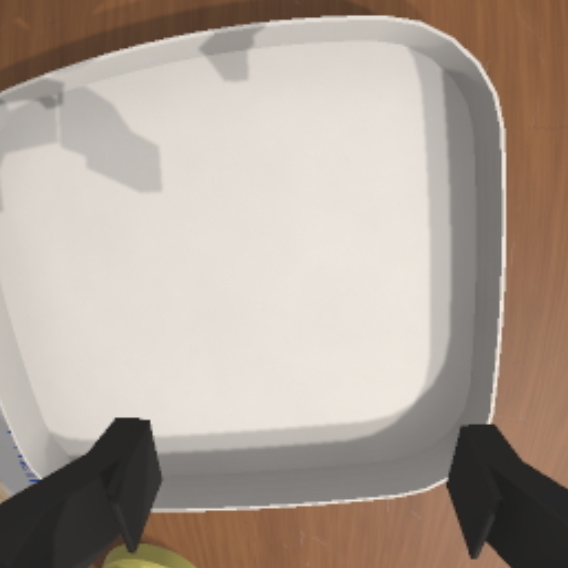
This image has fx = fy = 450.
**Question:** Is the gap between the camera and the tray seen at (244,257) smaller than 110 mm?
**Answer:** No.

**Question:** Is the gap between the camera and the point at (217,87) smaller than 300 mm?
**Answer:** Yes.

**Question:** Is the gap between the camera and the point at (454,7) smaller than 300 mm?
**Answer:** Yes.

